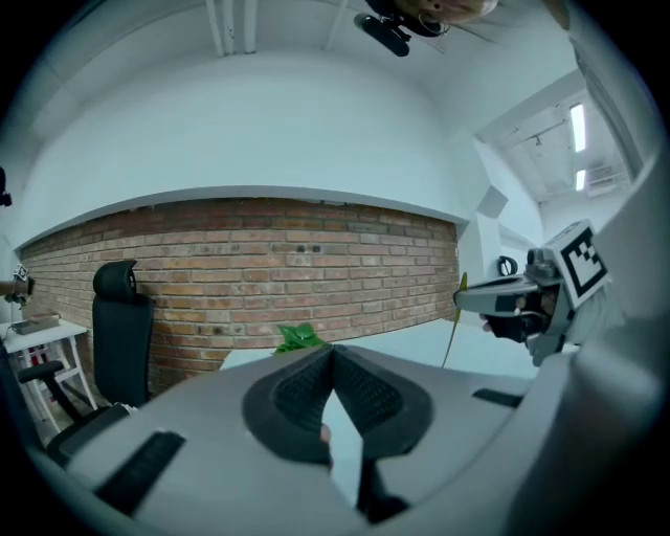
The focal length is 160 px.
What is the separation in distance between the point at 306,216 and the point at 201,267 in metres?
0.518

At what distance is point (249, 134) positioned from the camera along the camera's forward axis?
0.509m

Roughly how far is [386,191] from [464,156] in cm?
87.0

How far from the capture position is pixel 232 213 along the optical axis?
609 millimetres

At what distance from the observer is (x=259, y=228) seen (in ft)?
2.103

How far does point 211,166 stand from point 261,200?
252 mm

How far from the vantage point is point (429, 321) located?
2.829 ft

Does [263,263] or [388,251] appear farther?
[388,251]

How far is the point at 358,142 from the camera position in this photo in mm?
649

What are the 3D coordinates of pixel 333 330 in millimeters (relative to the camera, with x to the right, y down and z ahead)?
(0, 294, 704)

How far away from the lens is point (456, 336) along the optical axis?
0.599 m

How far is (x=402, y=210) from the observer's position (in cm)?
86.4

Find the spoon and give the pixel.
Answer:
[454, 327]

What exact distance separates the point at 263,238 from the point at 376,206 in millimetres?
600

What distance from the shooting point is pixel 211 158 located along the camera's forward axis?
1.524 feet

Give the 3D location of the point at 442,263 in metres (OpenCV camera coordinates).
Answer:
(0.729, -0.028, 0.936)

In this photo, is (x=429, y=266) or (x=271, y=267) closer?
(x=271, y=267)

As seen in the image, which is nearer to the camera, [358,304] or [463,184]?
[358,304]
